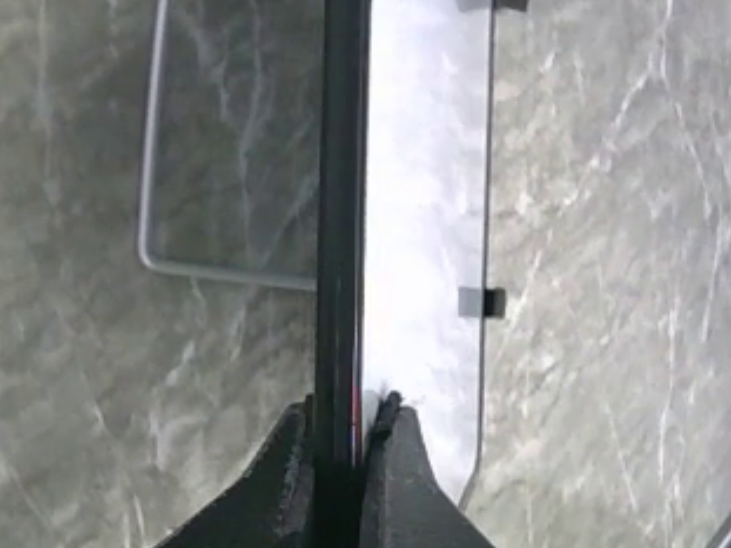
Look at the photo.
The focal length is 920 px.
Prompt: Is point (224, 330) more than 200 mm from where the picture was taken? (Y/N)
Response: Y

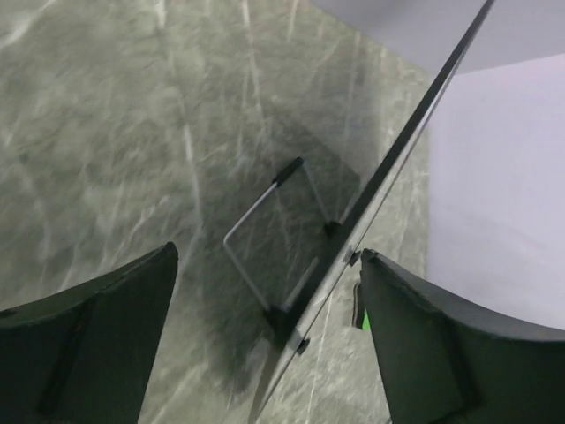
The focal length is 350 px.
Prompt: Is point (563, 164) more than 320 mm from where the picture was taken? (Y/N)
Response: Y

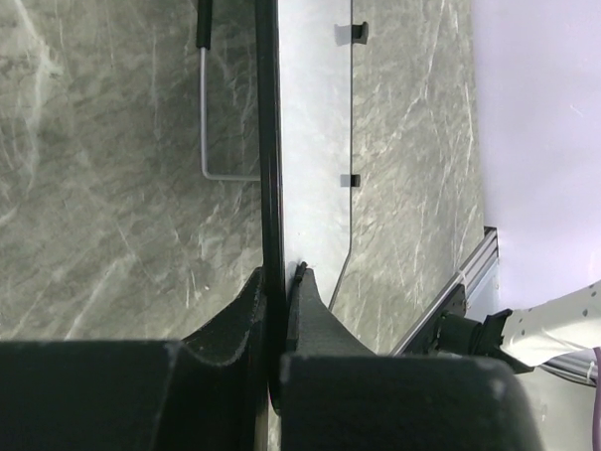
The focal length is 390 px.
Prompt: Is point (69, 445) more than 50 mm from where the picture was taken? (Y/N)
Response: N

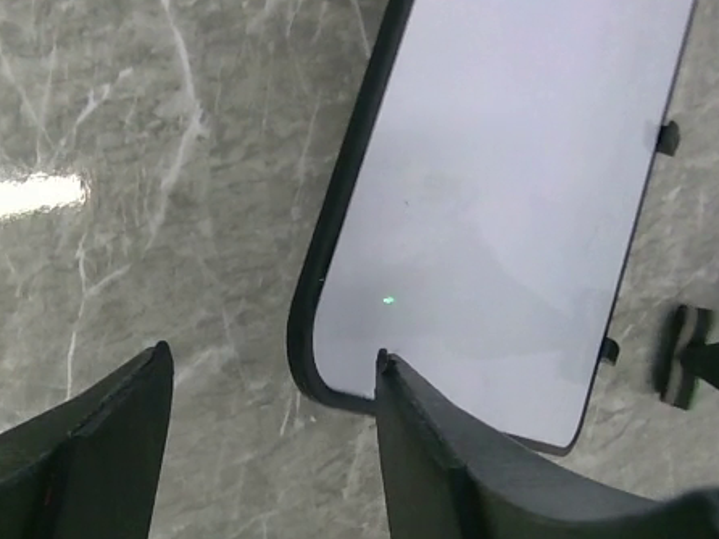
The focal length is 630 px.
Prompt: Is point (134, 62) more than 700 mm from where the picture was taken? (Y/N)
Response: N

